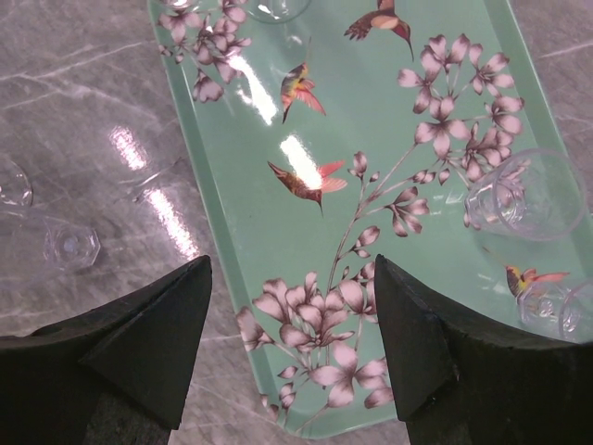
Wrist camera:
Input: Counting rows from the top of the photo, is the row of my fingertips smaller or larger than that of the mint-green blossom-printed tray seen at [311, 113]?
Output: Larger
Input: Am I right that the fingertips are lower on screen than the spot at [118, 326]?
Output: No
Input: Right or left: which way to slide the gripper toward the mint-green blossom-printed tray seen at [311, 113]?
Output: Right
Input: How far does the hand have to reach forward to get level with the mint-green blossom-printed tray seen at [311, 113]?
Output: Approx. 0.206 meters
